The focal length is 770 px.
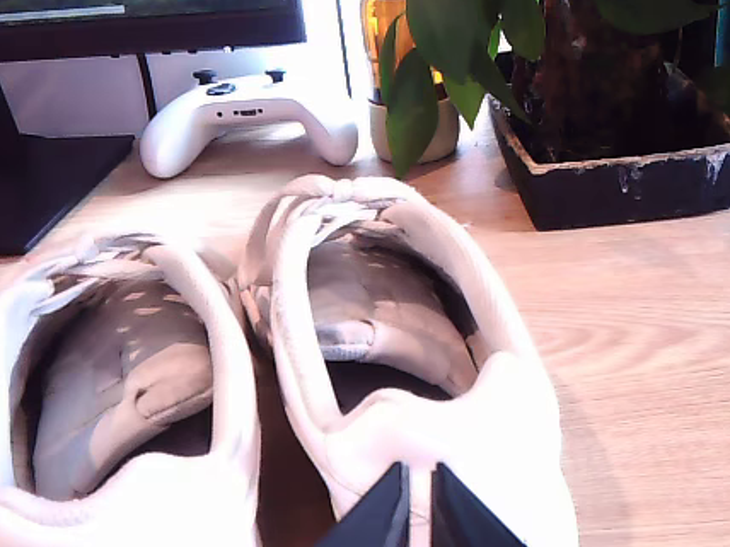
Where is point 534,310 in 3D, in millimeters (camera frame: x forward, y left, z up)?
(382, -84, -19)

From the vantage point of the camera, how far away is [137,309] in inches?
11.35

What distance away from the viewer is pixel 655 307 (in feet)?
1.23

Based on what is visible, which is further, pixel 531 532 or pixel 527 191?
pixel 527 191

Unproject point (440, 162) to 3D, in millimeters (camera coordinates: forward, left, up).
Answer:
(551, -54, 78)

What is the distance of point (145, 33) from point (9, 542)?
34.7cm

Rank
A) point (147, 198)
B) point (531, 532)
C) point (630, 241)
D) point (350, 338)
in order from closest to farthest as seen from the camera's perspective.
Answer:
point (531, 532), point (350, 338), point (630, 241), point (147, 198)

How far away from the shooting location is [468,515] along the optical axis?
0.10 meters

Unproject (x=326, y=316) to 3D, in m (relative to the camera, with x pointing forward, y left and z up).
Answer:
(0.270, 0.013, -0.015)

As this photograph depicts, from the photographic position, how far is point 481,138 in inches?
22.84

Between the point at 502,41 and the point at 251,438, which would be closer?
the point at 251,438

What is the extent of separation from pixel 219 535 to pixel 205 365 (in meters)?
0.08

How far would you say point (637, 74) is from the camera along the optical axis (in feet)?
1.56

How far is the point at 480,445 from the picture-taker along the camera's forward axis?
0.631 ft

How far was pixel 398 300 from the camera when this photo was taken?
0.28 meters

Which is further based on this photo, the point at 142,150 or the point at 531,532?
the point at 142,150

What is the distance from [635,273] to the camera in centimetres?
40.1

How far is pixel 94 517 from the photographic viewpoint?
0.595 ft

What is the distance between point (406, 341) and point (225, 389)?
0.241 feet

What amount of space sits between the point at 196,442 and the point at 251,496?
0.225 feet

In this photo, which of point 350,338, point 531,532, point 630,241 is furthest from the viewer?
point 630,241

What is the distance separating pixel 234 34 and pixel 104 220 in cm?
15.6

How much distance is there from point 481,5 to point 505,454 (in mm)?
317
